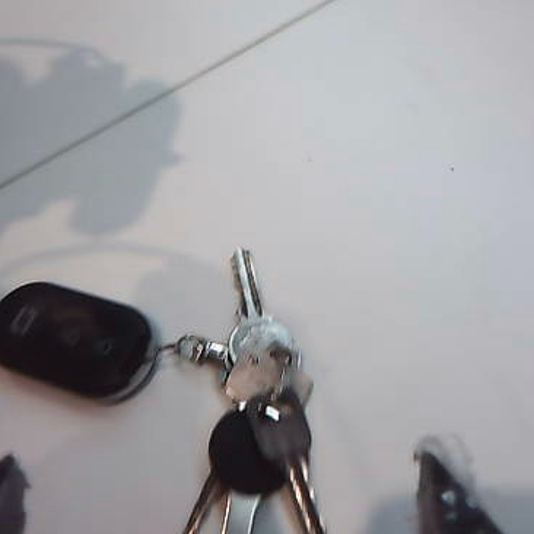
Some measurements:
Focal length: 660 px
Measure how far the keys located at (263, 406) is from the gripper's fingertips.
4.8 in
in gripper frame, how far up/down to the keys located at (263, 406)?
down by 3.4 in
